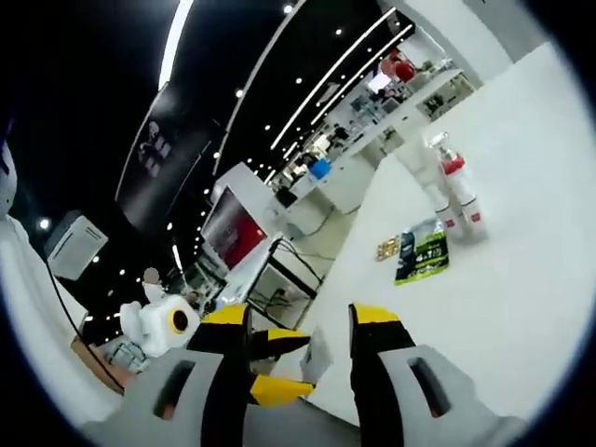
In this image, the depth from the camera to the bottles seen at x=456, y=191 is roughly 21 cm.
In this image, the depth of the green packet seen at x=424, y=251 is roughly 32 cm.
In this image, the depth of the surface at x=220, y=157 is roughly 402 cm.
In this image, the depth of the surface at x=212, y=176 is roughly 440 cm.
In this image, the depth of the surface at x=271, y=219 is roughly 447 cm.
